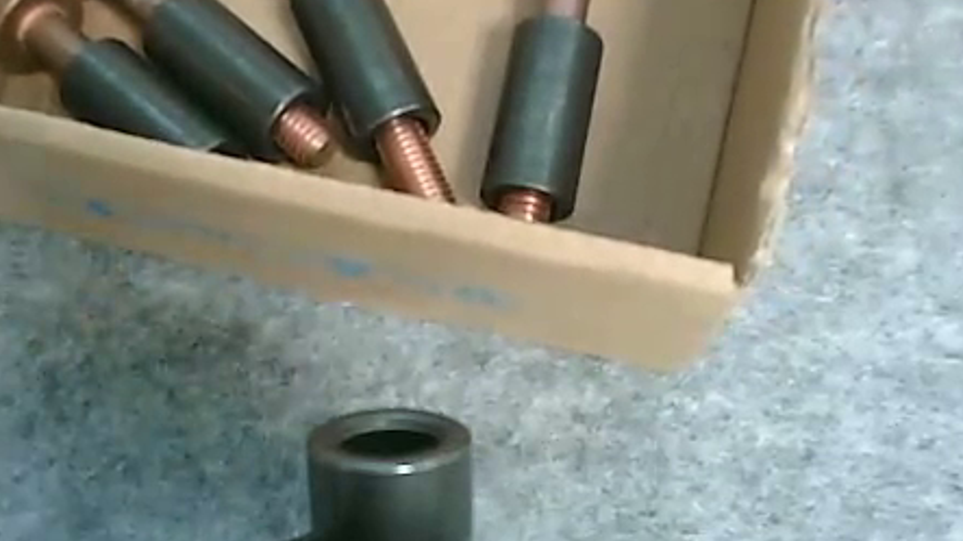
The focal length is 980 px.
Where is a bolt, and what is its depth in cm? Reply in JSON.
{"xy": [357, 46], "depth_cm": 18.0}
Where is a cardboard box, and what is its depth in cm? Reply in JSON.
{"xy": [705, 7], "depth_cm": 19.2}
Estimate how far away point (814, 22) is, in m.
0.139
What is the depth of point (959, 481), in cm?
17.5
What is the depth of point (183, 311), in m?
0.192
